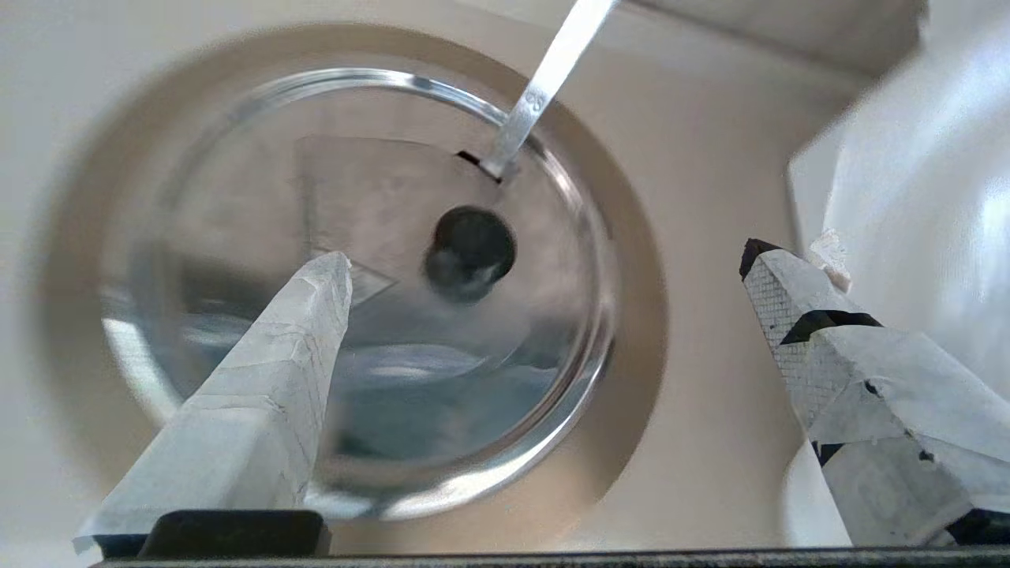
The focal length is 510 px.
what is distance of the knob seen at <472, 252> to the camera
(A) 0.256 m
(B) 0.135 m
(A) 0.256 m
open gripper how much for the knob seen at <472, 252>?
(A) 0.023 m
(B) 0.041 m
(B) 0.041 m
